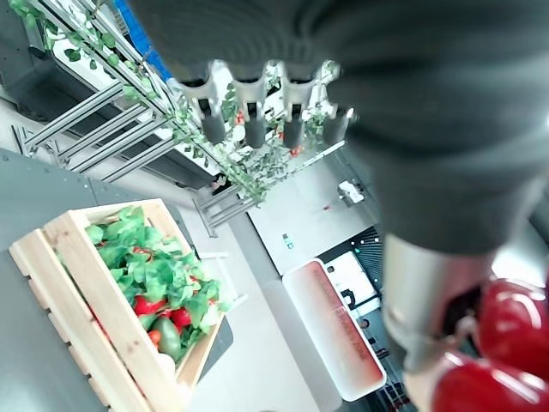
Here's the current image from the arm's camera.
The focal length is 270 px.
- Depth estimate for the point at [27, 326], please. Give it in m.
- Around 0.353 meters
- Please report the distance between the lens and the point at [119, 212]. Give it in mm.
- Around 520 millimeters
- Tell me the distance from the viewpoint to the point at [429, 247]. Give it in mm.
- Around 72 millimeters
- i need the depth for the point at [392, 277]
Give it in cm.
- Around 8.7 centimeters
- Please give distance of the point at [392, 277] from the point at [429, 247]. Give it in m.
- Around 0.020 meters
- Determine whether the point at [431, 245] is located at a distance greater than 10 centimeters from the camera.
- No
